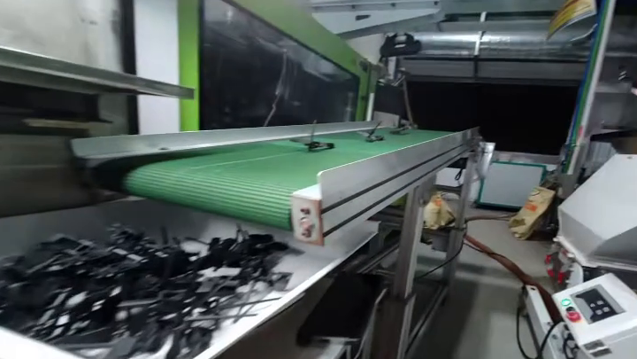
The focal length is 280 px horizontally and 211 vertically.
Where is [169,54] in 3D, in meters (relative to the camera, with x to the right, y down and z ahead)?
(-0.308, -0.371, 0.780)

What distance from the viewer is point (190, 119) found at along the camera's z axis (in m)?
0.877

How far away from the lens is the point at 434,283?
50.45 inches

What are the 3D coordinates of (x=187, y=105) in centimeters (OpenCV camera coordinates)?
(-30.5, -24.8, 86.2)

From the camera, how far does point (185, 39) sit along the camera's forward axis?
0.839m

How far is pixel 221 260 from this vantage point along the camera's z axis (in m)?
0.508

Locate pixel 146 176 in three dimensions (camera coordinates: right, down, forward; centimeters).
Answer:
(-24.3, -0.7, 54.1)

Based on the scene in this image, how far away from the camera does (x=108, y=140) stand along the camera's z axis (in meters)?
0.710

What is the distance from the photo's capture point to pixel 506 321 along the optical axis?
1203 mm

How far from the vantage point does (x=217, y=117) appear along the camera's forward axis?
1.481m

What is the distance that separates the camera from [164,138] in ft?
2.306

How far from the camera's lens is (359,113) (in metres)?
1.636
